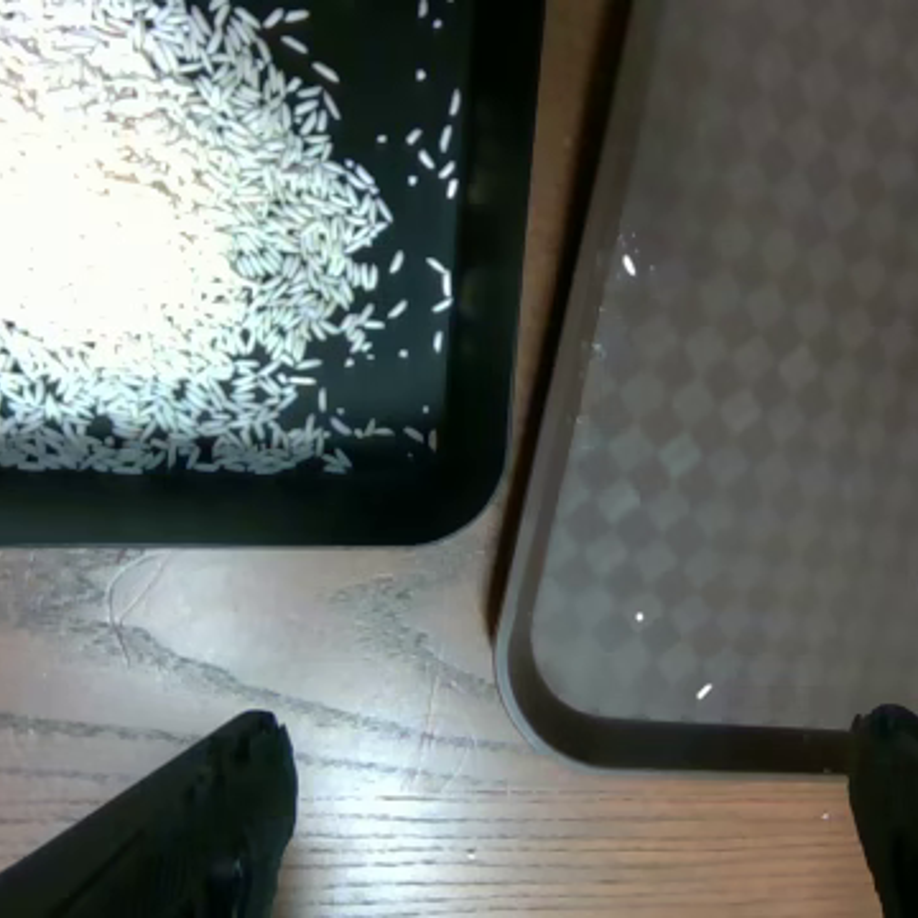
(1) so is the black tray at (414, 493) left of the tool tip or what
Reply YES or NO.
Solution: YES
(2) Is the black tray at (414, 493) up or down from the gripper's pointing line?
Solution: down
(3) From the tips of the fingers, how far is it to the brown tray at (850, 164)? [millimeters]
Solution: 228 mm
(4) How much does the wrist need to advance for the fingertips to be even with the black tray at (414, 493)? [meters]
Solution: 0.136 m
